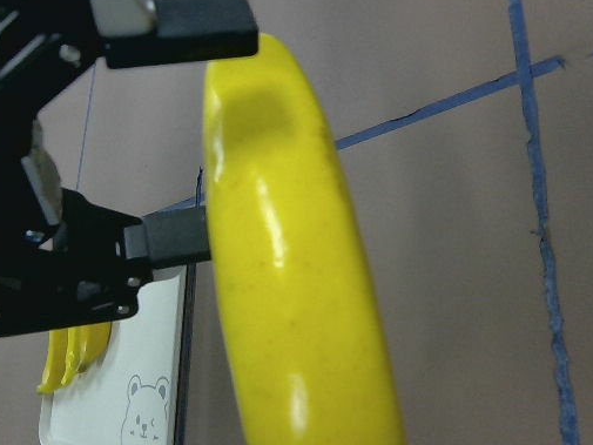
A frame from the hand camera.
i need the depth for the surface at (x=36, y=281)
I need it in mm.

204

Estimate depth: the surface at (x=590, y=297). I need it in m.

0.314

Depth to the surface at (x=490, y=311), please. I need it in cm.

35.6

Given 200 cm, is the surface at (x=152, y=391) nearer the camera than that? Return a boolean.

True

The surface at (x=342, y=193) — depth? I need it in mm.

156

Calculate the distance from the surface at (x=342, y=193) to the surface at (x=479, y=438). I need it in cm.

25.9

